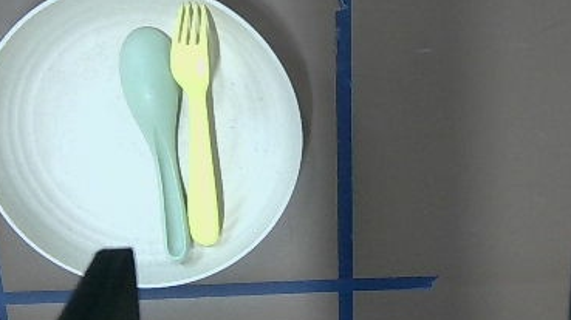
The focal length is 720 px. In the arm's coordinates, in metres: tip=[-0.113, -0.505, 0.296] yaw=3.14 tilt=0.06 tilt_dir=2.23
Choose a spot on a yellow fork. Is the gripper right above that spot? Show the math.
Yellow fork: pixel (189, 42)
Spot straight below the gripper: (310, 28)
Offset right in the picture ≈ -0.073 m
Offset up in the picture ≈ -0.003 m
Picture right, in the arm's axes = (cos(yaw), sin(yaw)) = (cos(3.14), sin(3.14)) = (-1.000, 0.002)
Picture up, in the arm's axes = (-sin(yaw), cos(yaw)) = (-0.002, -1.000)
Move = offset right × picture right + offset up × picture up = -0.073 × (-1.000, 0.002) + (-0.003) × (-0.002, -1.000) = (0.073, 0.003) m
Goal = tip + move = (-0.113, -0.505) + (0.073, 0.003) = (-0.040, -0.502) m
Distance to move = √(0.073² + 0.003²) = 0.073 m
Lined up (within 0.02 m)? 0.073 ≥ 0.02, so no
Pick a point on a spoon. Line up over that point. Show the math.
Spoon: pixel (152, 91)
Spot straight below the gripper: (310, 28)
Offset right in the picture ≈ -0.098 m
Offset up in the picture ≈ -0.034 m
Picture right, in the arm's axes = (cos(yaw), sin(yaw)) = (cos(3.14), sin(3.14)) = (-1.000, 0.002)
Picture up, in the arm's axes = (-sin(yaw), cos(yaw)) = (-0.002, -1.000)
Move = offset right × picture right + offset up × picture up = -0.098 × (-1.000, 0.002) + (-0.034) × (-0.002, -1.000) = (0.098, 0.034) m
Goal = tip + move = (-0.113, -0.505) + (0.098, 0.034) = (-0.015, -0.471) m
Distance to move = √(0.098² + 0.034²) = 0.104 m
Already lined up (within 0.02 m)? 0.104 ≥ 0.02, so no
